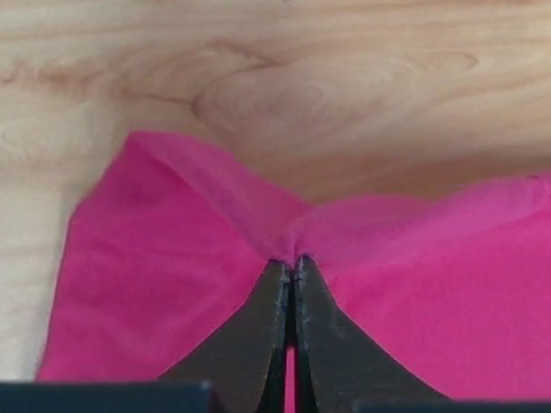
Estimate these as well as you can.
depth at the surface at (188, 284) ... 284 mm.
shallower of the surface at (104, 5) and the surface at (433, 332) ... The surface at (104, 5).
the surface at (410, 368) distance to camera ... 326 mm.
